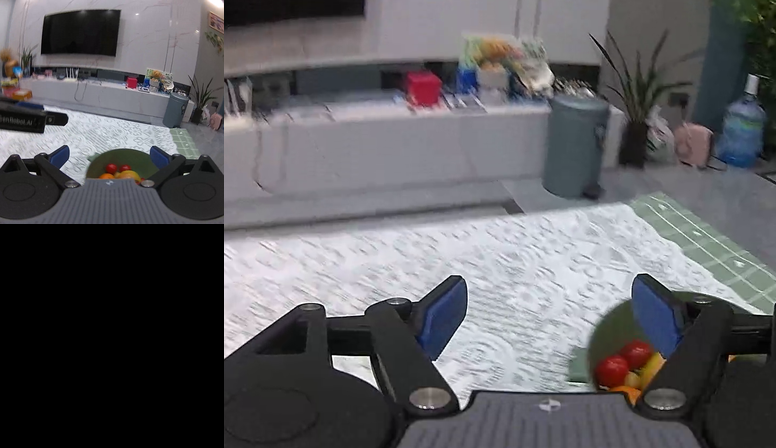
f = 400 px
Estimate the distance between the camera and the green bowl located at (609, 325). That's 0.34m.
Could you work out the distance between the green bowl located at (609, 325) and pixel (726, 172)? They're about 2.10m apart.
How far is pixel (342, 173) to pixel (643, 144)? They're about 1.46m apart.
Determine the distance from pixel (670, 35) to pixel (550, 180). About 1.17m.
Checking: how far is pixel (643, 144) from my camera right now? It's 1.94m away.
